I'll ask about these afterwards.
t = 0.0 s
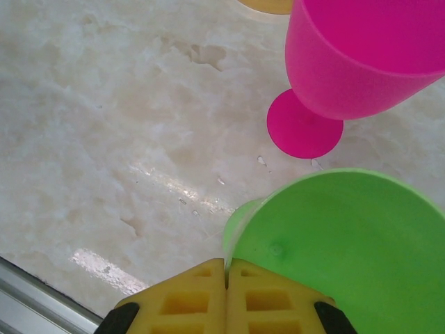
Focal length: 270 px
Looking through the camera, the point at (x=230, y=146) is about 27.2 cm away.
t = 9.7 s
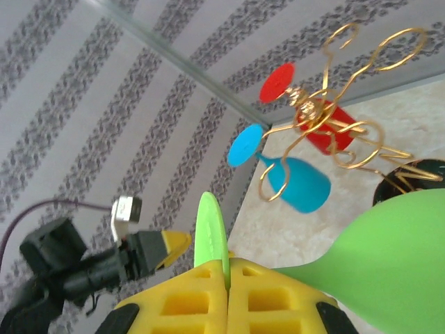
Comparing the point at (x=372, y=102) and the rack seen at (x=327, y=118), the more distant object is the point at (x=372, y=102).
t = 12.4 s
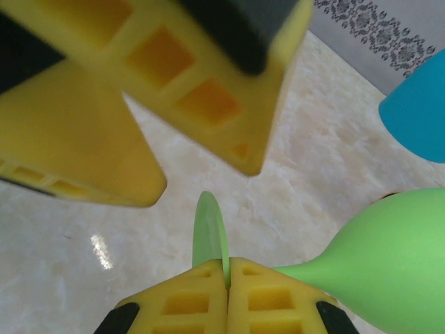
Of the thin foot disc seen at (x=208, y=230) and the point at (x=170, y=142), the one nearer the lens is the thin foot disc seen at (x=208, y=230).
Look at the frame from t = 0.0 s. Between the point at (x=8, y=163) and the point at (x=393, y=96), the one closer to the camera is the point at (x=393, y=96).
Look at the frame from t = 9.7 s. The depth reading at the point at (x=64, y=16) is 74.2 cm.
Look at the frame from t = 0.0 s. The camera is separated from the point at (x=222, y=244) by 25.3 cm.
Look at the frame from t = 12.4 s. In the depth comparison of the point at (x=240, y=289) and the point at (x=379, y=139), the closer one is the point at (x=240, y=289).
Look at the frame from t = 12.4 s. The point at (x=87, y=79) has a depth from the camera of 9.0 cm.
